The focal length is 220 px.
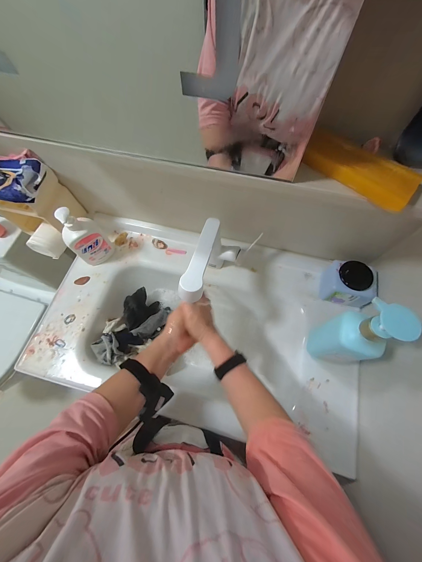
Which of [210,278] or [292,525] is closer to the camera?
[292,525]

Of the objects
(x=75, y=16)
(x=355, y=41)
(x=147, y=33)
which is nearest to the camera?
(x=355, y=41)

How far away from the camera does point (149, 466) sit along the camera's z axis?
0.269 m

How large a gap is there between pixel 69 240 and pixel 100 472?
475 mm

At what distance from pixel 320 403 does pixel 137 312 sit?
0.531m

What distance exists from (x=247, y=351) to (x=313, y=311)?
224 mm

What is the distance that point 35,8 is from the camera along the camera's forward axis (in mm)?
381

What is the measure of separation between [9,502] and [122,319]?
17.57 inches

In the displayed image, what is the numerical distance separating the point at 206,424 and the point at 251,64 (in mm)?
837

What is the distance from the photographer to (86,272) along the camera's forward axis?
648mm

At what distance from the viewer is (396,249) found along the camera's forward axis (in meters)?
0.520

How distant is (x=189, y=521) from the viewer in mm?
209

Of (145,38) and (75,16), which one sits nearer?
(75,16)

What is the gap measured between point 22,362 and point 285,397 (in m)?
0.660

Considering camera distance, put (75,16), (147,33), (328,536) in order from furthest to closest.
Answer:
(147,33) → (75,16) → (328,536)

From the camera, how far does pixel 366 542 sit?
0.714ft

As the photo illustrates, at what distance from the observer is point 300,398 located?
20.29 inches

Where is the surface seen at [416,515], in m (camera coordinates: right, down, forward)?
(0.344, 0.394, 0.370)

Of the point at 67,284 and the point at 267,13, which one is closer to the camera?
the point at 267,13

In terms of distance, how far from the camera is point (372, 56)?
27.5cm

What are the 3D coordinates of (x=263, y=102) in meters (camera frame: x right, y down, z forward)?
(0.132, -0.449, 0.555)

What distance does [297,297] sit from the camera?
618 millimetres

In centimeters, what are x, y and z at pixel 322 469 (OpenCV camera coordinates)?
(14.3, 24.2, 28.3)
